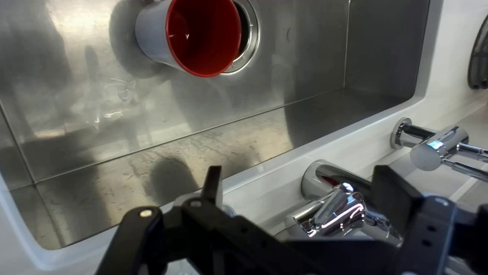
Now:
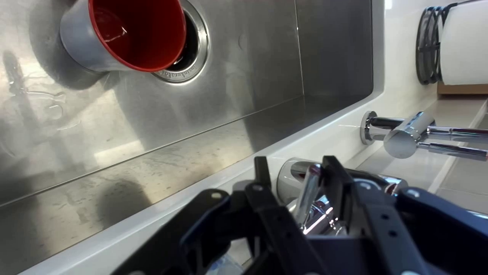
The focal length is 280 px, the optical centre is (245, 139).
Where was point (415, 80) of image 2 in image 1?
[465, 84]
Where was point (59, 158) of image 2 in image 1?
[127, 134]
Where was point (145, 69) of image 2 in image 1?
[202, 75]
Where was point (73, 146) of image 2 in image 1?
[137, 125]
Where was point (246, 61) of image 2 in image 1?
[291, 53]
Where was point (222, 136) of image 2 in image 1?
[260, 126]
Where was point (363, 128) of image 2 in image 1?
[395, 133]
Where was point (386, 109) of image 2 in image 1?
[424, 114]
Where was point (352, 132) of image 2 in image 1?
[383, 136]
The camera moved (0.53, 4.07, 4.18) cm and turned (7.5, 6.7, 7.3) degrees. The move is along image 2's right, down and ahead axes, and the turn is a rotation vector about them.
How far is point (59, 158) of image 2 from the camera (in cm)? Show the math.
Match in image 1: (127, 134)
Lens distortion: small
Without the rotation = (127, 134) rotated by (-7.5, -6.7, -7.3) degrees = (88, 190)
Shift in y = 190 - 158 = 32 px
Pixels from centre = 190 - 139 = 51 px
Depth = (focal length × move down - pixels from centre × move ahead) / shift = (280 × 4.07 - 51 × 4.18) / 32 = (1139.6 - 213.18) / 32 = 926.42 / 32 = 29.0 cm
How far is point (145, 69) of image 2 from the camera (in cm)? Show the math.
Match in image 1: (202, 75)
Lens distortion: small
Without the rotation = (202, 75) rotated by (-7.5, -6.7, -7.3) degrees = (163, 119)
Shift in y = 119 - 69 = 50 px
Pixels from centre = 119 - 139 = -20 px
Depth = (focal length × move down - pixels from centre × move ahead) / shift = (280 × 4.07 - (-20) × 4.18) / 50 = (1139.6 - (-83.6)) / 50 = 1223.2 / 50 = 24.5 cm
